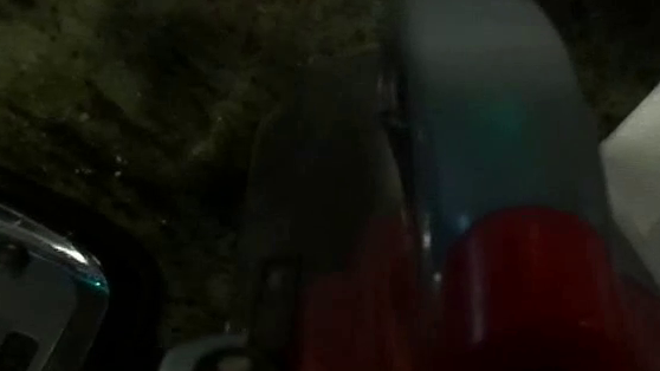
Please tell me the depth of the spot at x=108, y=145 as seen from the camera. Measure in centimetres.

38.8

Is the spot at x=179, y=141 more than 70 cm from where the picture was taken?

no

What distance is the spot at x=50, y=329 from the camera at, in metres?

0.336

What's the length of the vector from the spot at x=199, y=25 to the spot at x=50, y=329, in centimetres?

13.6

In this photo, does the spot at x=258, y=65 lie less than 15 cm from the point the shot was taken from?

no

